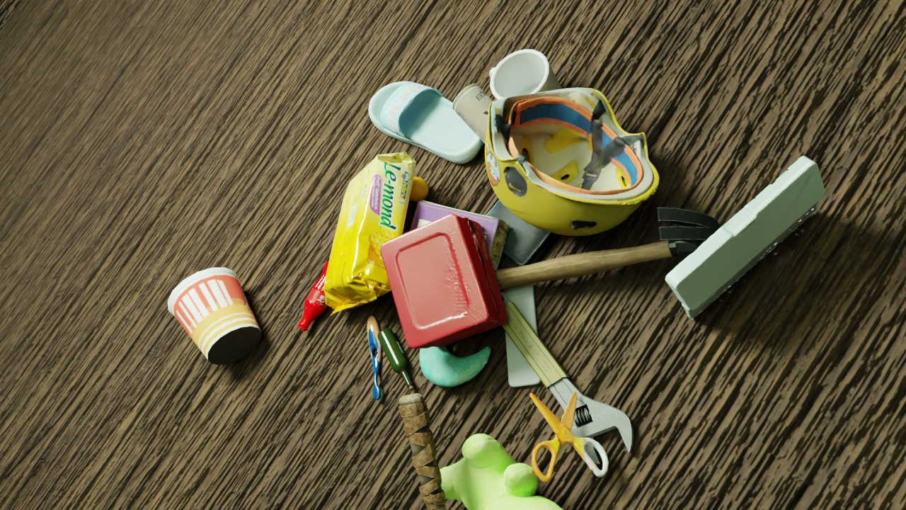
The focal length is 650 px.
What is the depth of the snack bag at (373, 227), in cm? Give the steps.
Endpoints: (386, 153), (351, 307)
True size ≈ 24.2 cm
Size in pixels = √((386 - 351)² + (307 - 153)²) = 158 px
Distance from the camera = focal length · true size / size in pixels = 650 · 24.2 / 158 = 99.6 cm
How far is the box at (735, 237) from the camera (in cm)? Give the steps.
Endpoints: (677, 298), (820, 174)
True size ≈ 21.5 cm
Size in pixels = √((820 - 677)² + (298 - 174)²) = 189 px
Distance from the camera = focal length · true size / size in pixels = 650 · 21.5 / 189 = 73.9 cm
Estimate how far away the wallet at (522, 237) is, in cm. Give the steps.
Endpoints: (486, 213), (537, 251)
True size ≈ 9.2 cm
Size in pixels = √((537 - 486)² + (251 - 213)²) = 64 px
Distance from the camera = focal length · true size / size in pixels = 650 · 9.2 / 64 = 93.4 cm
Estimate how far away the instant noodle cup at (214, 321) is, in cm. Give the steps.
Endpoints: (191, 274), (241, 358)
True size ≈ 16.3 cm
Size in pixels = √((241 - 191)² + (358 - 274)²) = 98 px
Distance from the camera = focal length · true size / size in pixels = 650 · 16.3 / 98 = 108.1 cm
